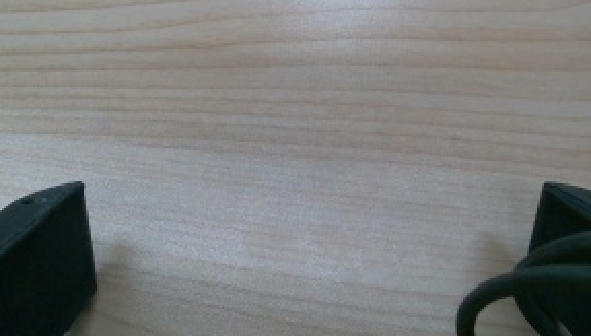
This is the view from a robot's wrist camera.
[request] What's the 3D distance the bare table at (x=268, y=79) to the surface at (x=180, y=301)? (Unit: centimeters) Use a full sentence.
[reply] The segment joining the bare table at (x=268, y=79) and the surface at (x=180, y=301) has a length of 6.1 cm.
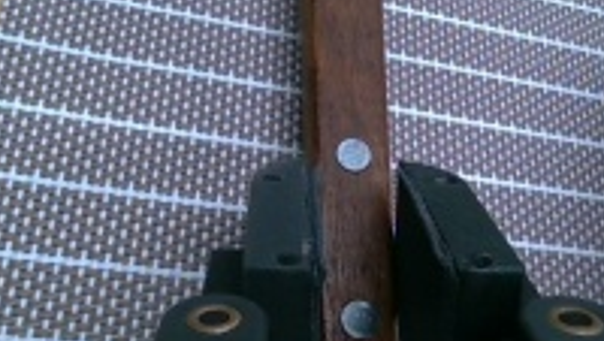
[request] What's the 3D distance the striped woven placemat at (x=110, y=122) to the knife at (x=348, y=167)? (Unit: centimeters) Use a full sentence.
[reply] The segment joining the striped woven placemat at (x=110, y=122) and the knife at (x=348, y=167) has a length of 4.7 cm.
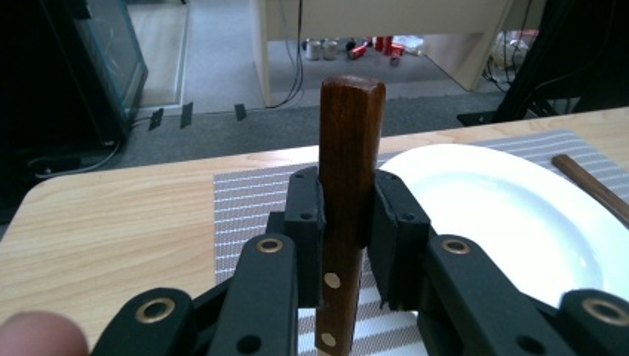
[request] What's the 3D distance the surface at (x=71, y=104) to the surface at (x=410, y=33)? (Unit: centimeters) Use a full sentence.
[reply] The segment joining the surface at (x=71, y=104) and the surface at (x=410, y=33) has a length of 146.0 cm.
